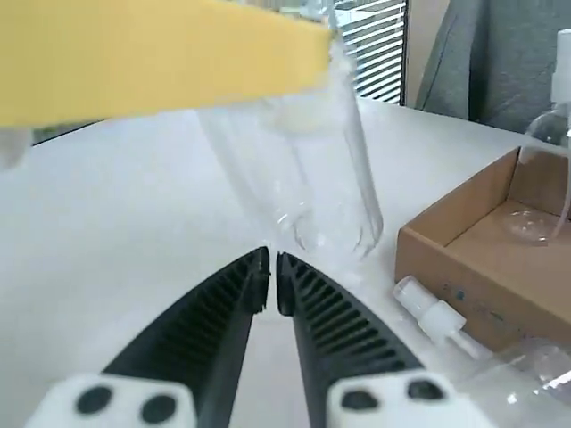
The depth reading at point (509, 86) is 19.2 inches.
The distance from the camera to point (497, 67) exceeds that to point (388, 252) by 6.3 inches.
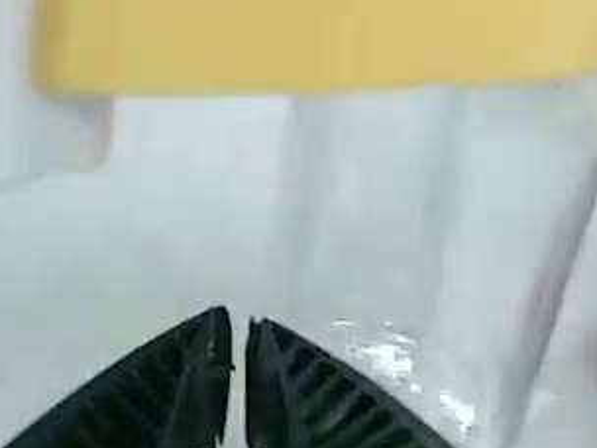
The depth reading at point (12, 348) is 13.5 inches.
